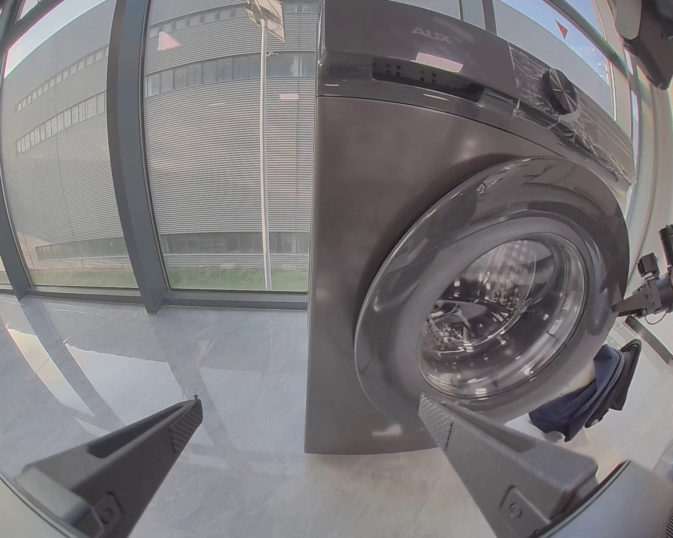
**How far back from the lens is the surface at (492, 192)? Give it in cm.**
20.9

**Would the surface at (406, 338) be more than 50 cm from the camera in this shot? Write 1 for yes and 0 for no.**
0

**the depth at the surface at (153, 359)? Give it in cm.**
68.0

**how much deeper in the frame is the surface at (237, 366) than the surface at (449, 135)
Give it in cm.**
52.2

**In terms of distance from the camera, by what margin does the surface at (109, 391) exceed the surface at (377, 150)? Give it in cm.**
28.2

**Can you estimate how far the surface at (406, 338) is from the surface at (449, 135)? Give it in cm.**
24.0

